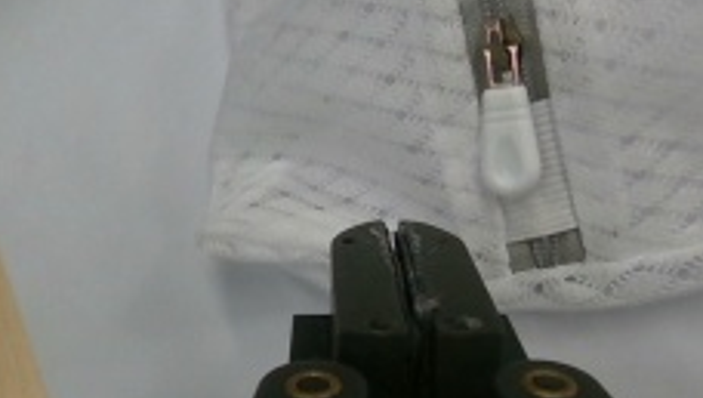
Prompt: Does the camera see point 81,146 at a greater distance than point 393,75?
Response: Yes.

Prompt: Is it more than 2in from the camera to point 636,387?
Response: Yes.

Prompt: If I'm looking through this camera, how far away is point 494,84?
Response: 6.0in.

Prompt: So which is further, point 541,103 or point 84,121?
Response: It's point 84,121.

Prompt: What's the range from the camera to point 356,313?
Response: Maybe 3.1in.

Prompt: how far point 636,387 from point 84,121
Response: Straight line: 6.0in.

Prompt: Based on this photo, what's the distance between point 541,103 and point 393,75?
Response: Close to 1.3in.

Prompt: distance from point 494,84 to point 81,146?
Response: 4.3in or so.

